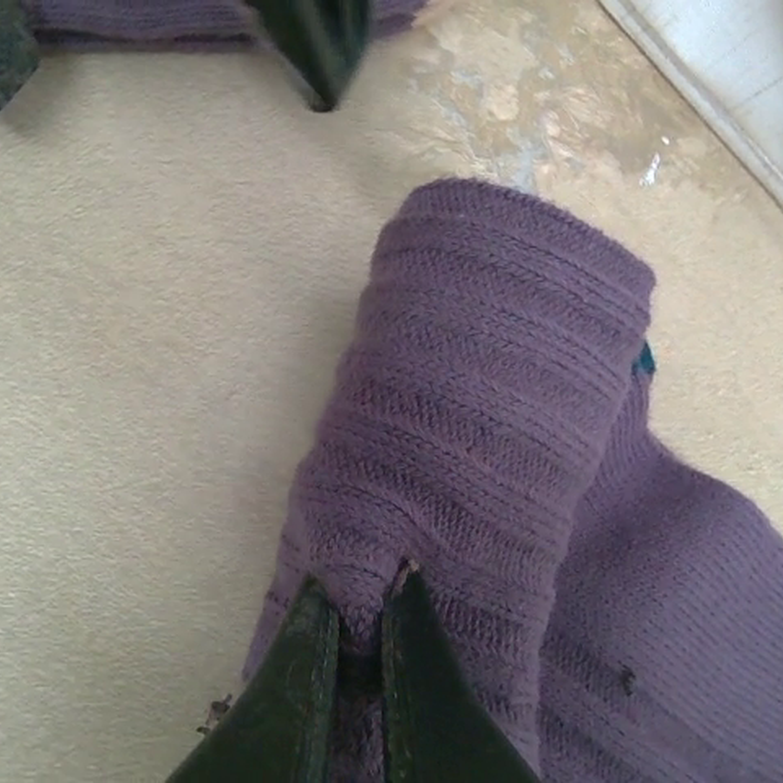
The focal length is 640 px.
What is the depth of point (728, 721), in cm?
13.2
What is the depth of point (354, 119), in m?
0.140
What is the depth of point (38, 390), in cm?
10.7
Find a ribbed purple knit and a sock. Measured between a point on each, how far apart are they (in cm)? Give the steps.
Ribbed purple knit: at (641, 632), depth ≈ 12.9 cm
Sock: at (482, 379), depth ≈ 9.1 cm
Offset in the image plane ≈ 6.5 cm
Depth offset = 12.9 - 9.1 = 3.8 cm
Total distance = √(offset in the image plane² + depth offset²) = √(6.5² + 3.8²) = 7.5 cm
